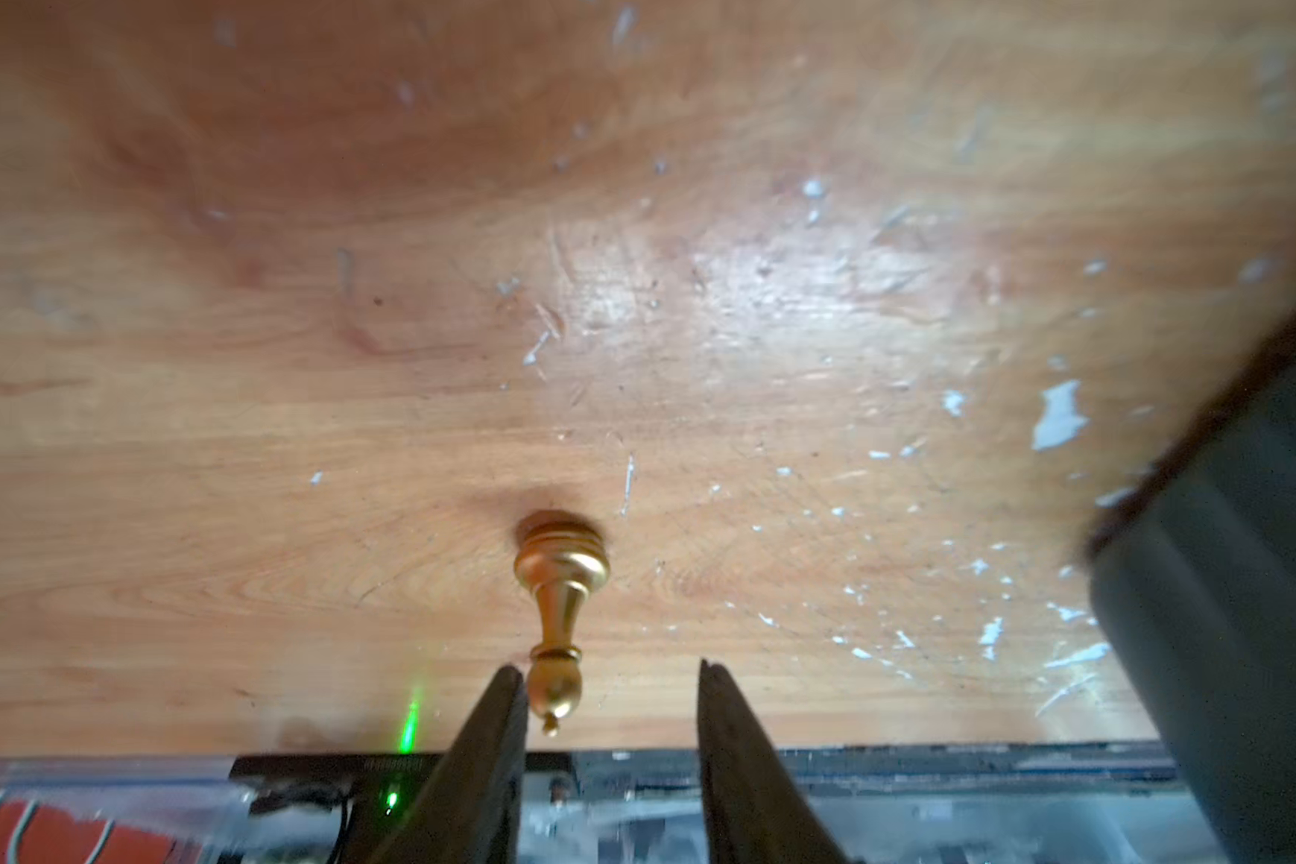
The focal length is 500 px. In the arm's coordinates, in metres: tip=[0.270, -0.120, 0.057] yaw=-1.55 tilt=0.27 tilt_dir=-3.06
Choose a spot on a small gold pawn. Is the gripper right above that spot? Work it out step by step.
Small gold pawn: pixel (561, 563)
Going straight down, the gripper lands at: (598, 495)
Gap right in the picture ≈ -0.010 m
Gap up in the picture ≈ -0.017 m
Picture right, in the arm's axes = (cos(yaw), sin(yaw)) = (cos(-1.55), sin(-1.55)) = (0.021, -1.000)
Picture up, in the arm's axes = (-sin(yaw), cos(yaw)) = (1.000, 0.021)
Move = gap right × picture right + gap up × picture up = -0.010 × (0.021, -1.000) + (-0.017) × (1.000, 0.021) = (-0.017, 0.010) m
Goal = tip + move = (0.270, -0.120) + (-0.017, 0.010) = (0.253, -0.110) m
Distance to move = √((-0.017)² + 0.010²) = 0.01972 m
Lined up (within 0.02 m)? 0.01972 < 0.02, so yes
